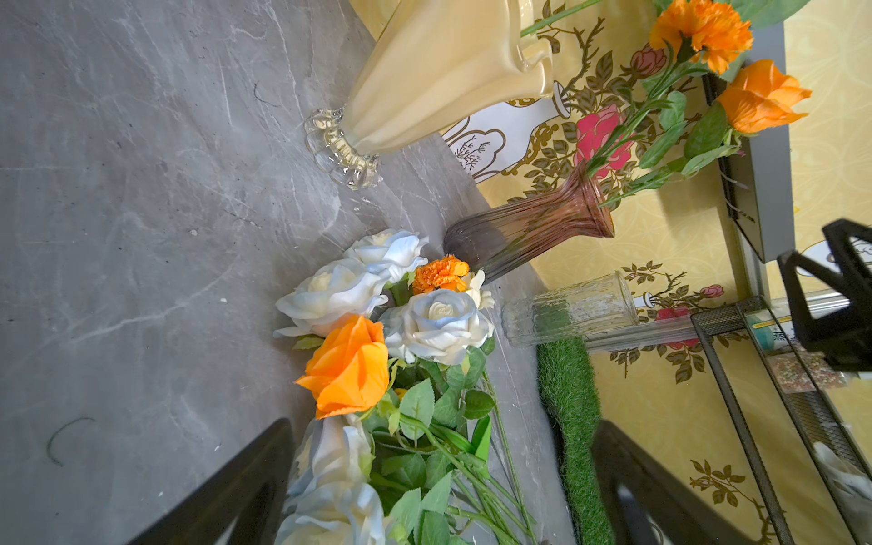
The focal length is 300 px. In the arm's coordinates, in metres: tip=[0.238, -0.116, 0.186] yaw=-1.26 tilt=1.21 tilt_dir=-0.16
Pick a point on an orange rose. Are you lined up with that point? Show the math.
Orange rose: pixel (346, 379)
Going straight down, the gripper lands at: (225, 443)
Error right in the image ~ 0.035 m
Error up in the image ~ 0.034 m
Image right, in the arm's axes = (cos(yaw), sin(yaw)) = (cos(-1.26), sin(-1.26)) = (0.306, -0.952)
Image up, in the arm's axes = (-sin(yaw), cos(yaw)) = (0.952, 0.306)
Move = error right * image right + error up * image up = 0.035 * (0.306, -0.952) + 0.034 * (0.952, 0.306) = (0.043, -0.023) m
New position = tip + move = (0.238, -0.116) + (0.043, -0.023) = (0.281, -0.139) m
Length of the move = sqrt(0.043**2 + (-0.023)**2) = 0.049 m
Lined up (within 0.02 m)? 0.049 >= 0.02, so no
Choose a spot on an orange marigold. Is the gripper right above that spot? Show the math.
Orange marigold: pixel (706, 21)
Going straight down, the gripper lands at: (225, 443)
Error right in the image ~ 0.151 m
Error up in the image ~ 0.275 m
Image right, in the arm's axes = (cos(yaw), sin(yaw)) = (cos(-1.26), sin(-1.26)) = (0.306, -0.952)
Image up, in the arm's axes = (-sin(yaw), cos(yaw)) = (0.952, 0.306)
Move = error right * image right + error up * image up = 0.151 * (0.306, -0.952) + 0.275 * (0.952, 0.306) = (0.308, -0.060) m
New position = tip + move = (0.238, -0.116) + (0.308, -0.060) = (0.546, -0.176) m
Length of the move = sqrt(0.308**2 + (-0.060)**2) = 0.314 m
Lined up (within 0.02 m)? 0.314 >= 0.02, so no
